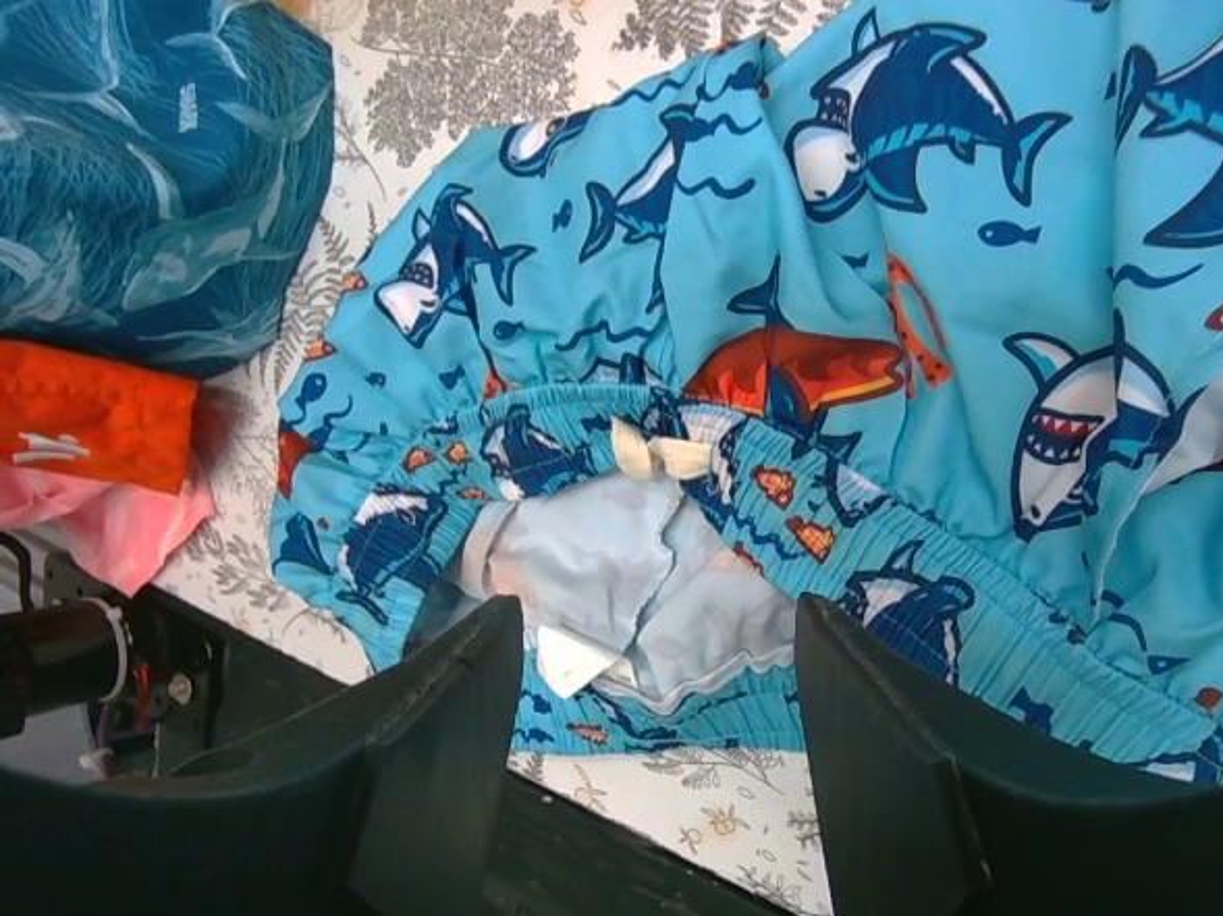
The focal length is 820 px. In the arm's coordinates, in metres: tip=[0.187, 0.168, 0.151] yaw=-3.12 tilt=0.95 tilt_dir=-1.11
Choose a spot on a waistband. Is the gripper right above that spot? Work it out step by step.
Waistband: at (655, 626)
Going straight down, the gripper lands at: (830, 562)
Offset right in the image ≈ -0.059 m
Offset up in the image ≈ -0.024 m
Image right, in the arm's axes = (cos(yaw), sin(yaw)) = (cos(-3.12), sin(-3.12)) = (-1.000, -0.022)
Image up, in the arm's axes = (-sin(yaw), cos(yaw)) = (0.022, -1.000)
Move = offset right × image right + offset up × image up = -0.059 × (-1.000, -0.022) + (-0.024) × (0.022, -1.000) = (0.058, 0.025) m
Goal = tip + move = (0.187, 0.168) + (0.058, 0.025) = (0.245, 0.193) m
Length of the move = √(0.058² + 0.025²) = 0.063 m
Lined up (within 0.02 m)? 0.063 ≥ 0.02, so no
